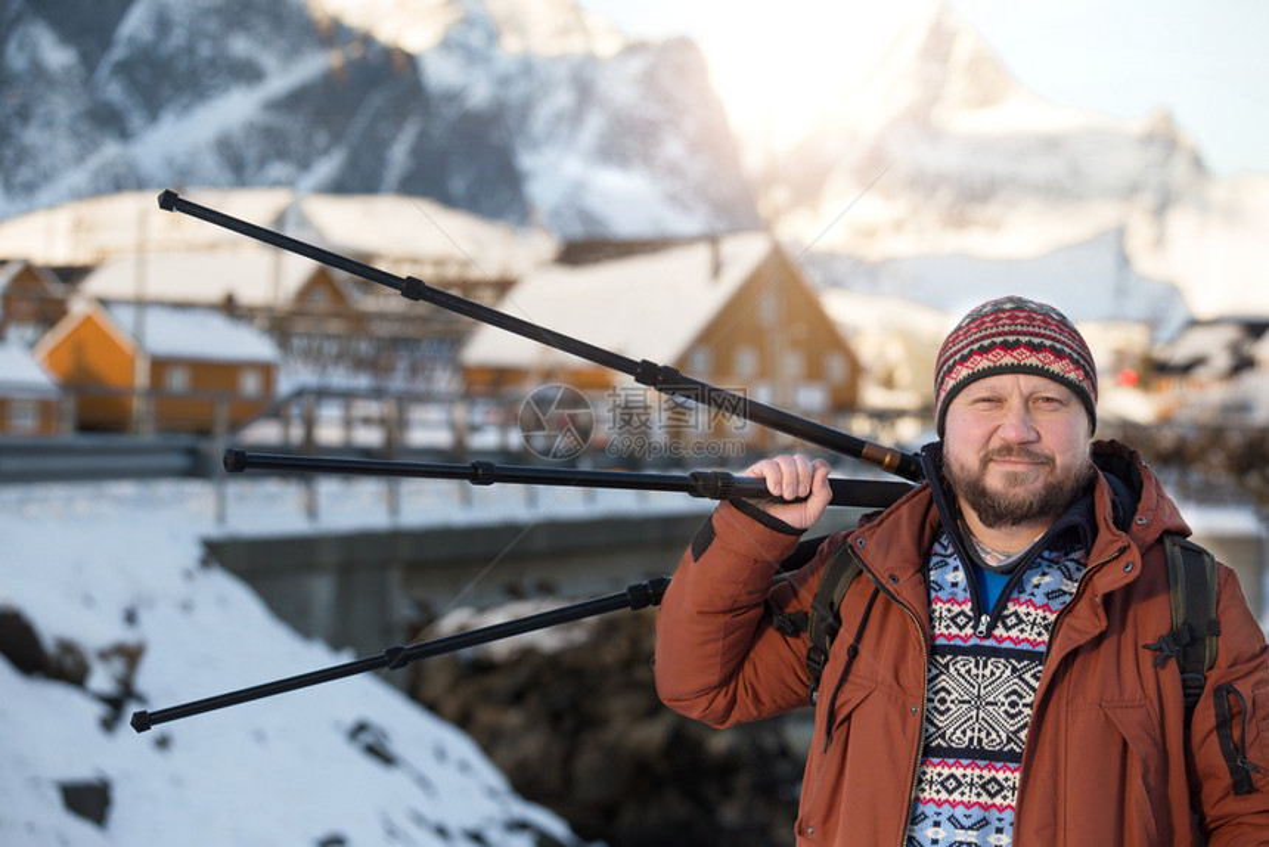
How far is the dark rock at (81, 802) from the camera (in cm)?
461.3
